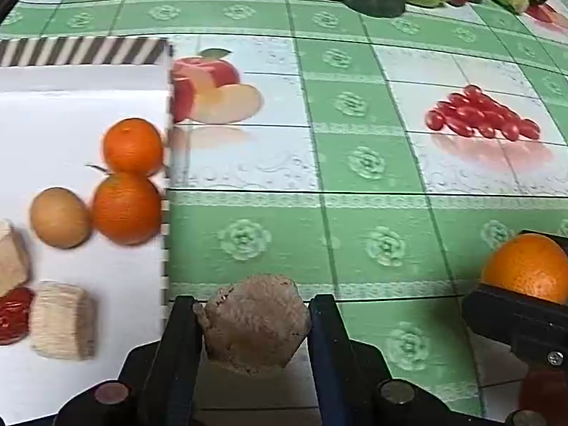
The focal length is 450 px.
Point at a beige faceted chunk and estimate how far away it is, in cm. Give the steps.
Location: (254, 324)
Edge pixels: (203, 335), (308, 316)
Size in pixels = √((308 − 203)² + (335 − 316)²) = 107 px
Physical size ≈ 2.7 cm
Depth = focal length × physical size ÷ size in pixels = 450 × 2.7 ÷ 107 = 11.4 cm
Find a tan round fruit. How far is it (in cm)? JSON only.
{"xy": [59, 216], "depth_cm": 17.2}
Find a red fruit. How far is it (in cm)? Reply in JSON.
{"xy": [7, 315], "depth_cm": 14.8}
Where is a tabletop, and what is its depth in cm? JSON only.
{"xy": [346, 67], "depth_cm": 29.0}
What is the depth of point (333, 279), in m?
0.19
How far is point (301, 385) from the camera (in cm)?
16.0
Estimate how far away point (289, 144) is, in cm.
24.1
